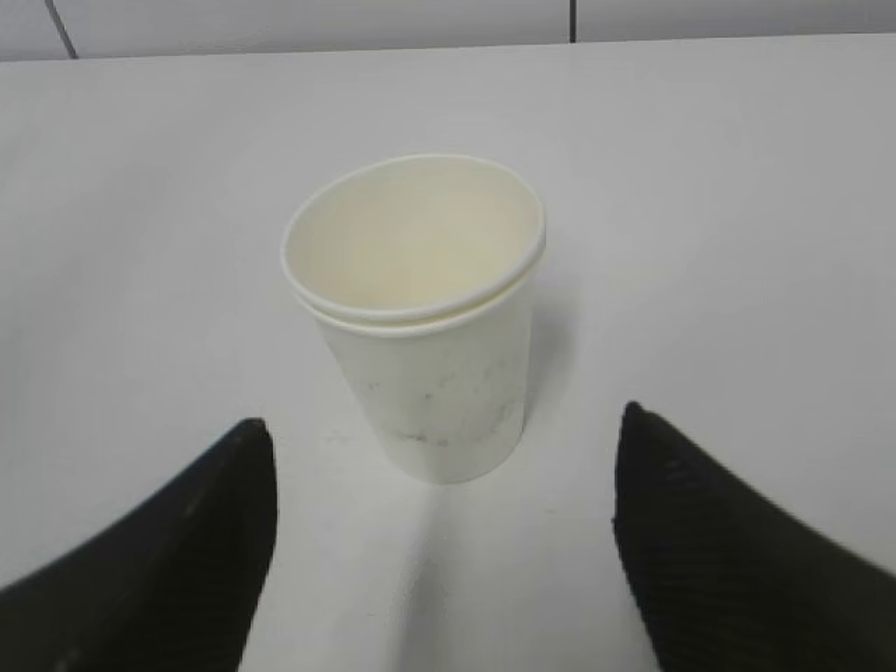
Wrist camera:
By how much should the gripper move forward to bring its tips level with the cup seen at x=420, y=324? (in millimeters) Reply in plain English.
Projected onto the approach axis, the distance from the fingertips to the cup seen at x=420, y=324 comes to 48 millimeters.
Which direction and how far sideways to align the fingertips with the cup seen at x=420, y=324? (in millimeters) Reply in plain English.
The off-center distance of the cup seen at x=420, y=324 from the gripper centerline is 5 millimeters left.
